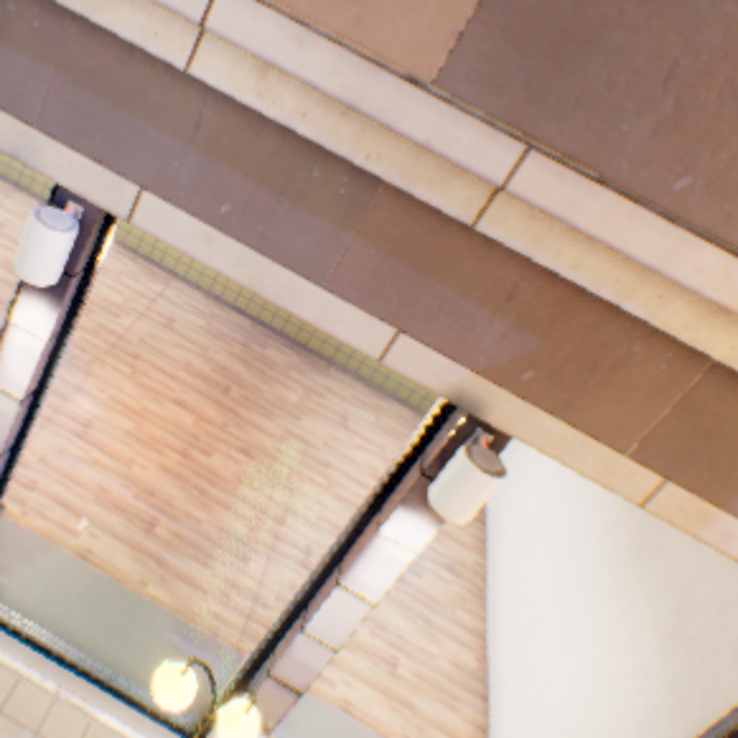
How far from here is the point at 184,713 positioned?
742 centimetres

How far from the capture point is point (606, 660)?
806cm

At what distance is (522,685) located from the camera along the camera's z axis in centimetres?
914

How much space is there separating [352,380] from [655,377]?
8.85 m

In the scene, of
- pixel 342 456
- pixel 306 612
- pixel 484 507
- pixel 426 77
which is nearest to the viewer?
pixel 426 77

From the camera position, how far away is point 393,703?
349 inches

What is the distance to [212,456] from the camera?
33.6ft

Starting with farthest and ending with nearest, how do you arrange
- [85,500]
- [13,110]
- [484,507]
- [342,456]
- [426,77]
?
[484,507] → [342,456] → [85,500] → [13,110] → [426,77]

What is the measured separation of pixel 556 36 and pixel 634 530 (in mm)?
5981

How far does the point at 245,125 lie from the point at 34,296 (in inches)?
75.6

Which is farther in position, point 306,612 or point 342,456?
point 342,456

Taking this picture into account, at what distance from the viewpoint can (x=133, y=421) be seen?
9945 mm

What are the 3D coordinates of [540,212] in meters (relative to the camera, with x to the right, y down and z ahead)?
(0.84, -0.81, 4.29)

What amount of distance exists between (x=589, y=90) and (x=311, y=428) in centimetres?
838

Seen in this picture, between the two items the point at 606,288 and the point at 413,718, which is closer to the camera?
the point at 606,288

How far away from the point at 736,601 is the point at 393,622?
3943mm

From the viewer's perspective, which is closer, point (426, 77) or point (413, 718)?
point (426, 77)

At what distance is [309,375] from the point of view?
42.5 feet

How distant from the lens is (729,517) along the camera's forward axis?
206 inches

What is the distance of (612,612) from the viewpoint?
8.37 m

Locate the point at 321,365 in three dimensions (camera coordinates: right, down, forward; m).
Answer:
(-0.84, -0.10, 13.40)

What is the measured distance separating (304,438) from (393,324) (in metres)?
6.87

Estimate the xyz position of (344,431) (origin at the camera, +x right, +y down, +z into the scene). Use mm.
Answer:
(-437, 879, 12262)
